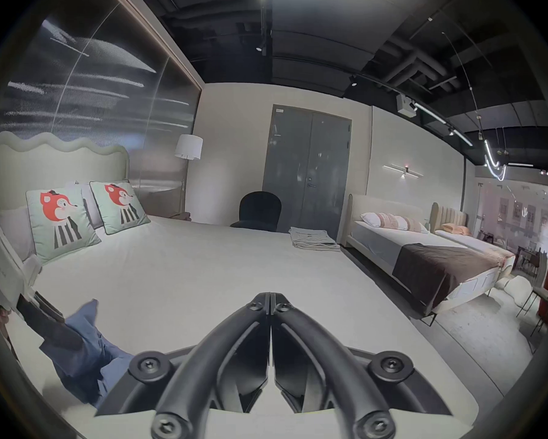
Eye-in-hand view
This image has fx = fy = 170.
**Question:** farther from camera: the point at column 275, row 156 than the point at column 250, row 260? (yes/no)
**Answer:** Yes

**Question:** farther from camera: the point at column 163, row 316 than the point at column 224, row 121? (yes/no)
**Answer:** No

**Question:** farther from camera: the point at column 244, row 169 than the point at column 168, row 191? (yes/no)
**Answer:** Yes

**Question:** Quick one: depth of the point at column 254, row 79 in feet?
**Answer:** I'd estimate 8.1 ft.

